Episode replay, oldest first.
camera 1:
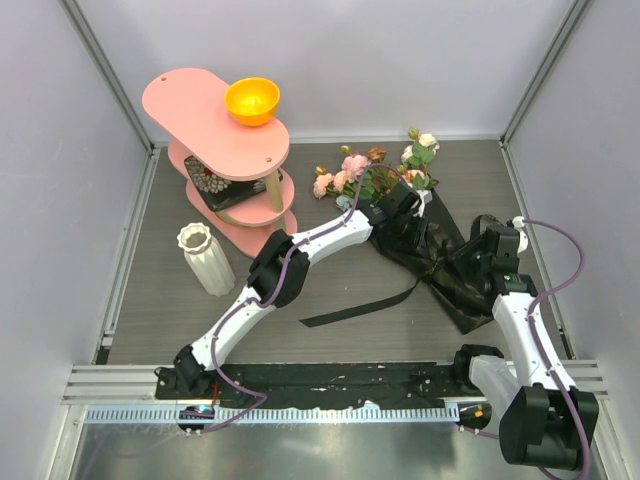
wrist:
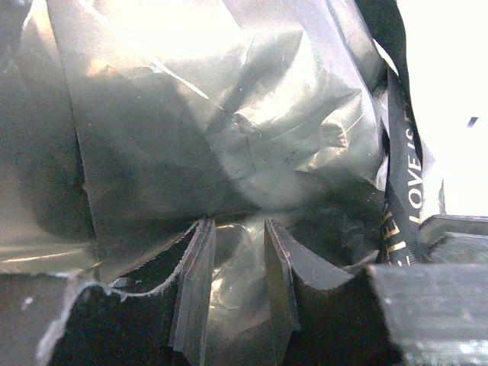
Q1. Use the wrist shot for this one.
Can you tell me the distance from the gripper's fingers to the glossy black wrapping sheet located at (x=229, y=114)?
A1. I'd put it at 2.2 inches.

